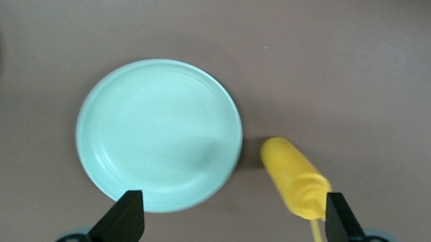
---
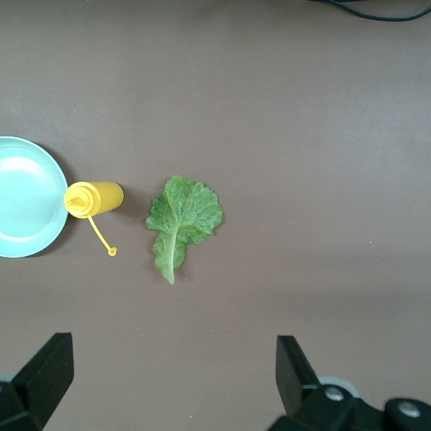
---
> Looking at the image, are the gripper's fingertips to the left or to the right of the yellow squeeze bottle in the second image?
right
